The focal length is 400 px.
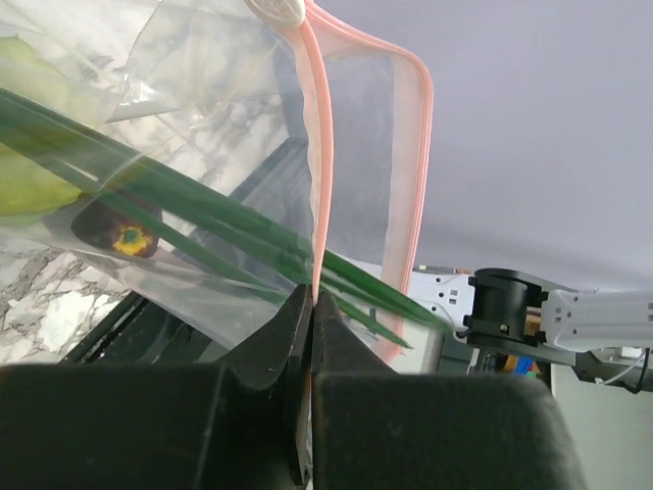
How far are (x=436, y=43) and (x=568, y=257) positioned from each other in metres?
0.44

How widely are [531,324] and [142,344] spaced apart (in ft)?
1.41

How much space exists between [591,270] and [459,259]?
23.0cm

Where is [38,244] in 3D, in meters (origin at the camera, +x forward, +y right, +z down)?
(0.332, -0.244, -0.005)

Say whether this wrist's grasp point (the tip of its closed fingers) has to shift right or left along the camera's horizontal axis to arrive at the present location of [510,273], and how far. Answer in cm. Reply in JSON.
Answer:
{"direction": "right", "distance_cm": 20.8}

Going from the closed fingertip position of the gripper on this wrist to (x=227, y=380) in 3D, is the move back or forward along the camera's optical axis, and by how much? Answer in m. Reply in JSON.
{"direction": "back", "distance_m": 0.109}

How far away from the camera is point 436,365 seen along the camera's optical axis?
2648 mm

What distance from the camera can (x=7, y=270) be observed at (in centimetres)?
31.3

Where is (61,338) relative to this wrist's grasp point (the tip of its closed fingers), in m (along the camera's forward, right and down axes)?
(0.211, -0.237, 0.062)

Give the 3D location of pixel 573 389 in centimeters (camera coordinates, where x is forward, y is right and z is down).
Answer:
(252.2, 156.1, 88.9)

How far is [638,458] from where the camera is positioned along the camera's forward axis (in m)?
2.24

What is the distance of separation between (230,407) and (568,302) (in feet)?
1.34

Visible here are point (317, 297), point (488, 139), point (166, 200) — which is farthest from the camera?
point (488, 139)

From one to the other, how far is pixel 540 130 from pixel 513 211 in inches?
5.91

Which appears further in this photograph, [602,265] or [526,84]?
[602,265]

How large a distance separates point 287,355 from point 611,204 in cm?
71.3

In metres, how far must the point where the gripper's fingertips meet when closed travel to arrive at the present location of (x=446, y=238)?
0.67

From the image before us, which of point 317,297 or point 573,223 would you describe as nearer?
point 317,297

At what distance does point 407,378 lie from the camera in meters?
0.03

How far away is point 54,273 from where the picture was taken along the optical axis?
34.7 centimetres

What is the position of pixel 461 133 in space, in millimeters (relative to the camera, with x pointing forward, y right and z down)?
(635, 211, -186)

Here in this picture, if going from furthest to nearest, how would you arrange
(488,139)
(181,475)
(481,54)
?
1. (488,139)
2. (481,54)
3. (181,475)

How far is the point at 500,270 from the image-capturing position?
450 millimetres

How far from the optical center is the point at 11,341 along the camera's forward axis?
0.32 metres

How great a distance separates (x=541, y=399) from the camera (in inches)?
1.29

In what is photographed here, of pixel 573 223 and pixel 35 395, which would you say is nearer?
pixel 35 395

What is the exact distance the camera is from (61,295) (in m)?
0.35
